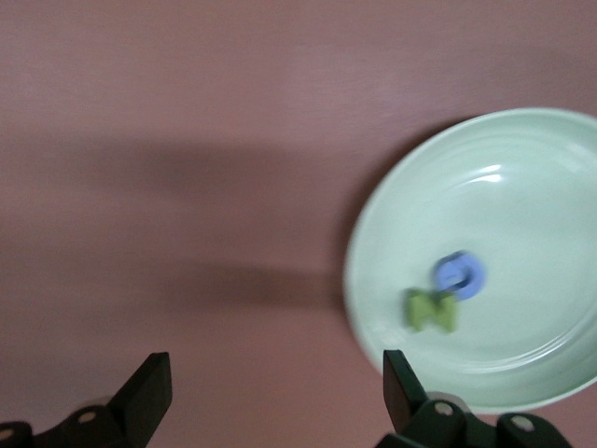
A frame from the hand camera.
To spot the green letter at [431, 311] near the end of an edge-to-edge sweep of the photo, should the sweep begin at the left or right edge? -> Left
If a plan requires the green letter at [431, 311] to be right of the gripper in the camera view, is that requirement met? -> Yes
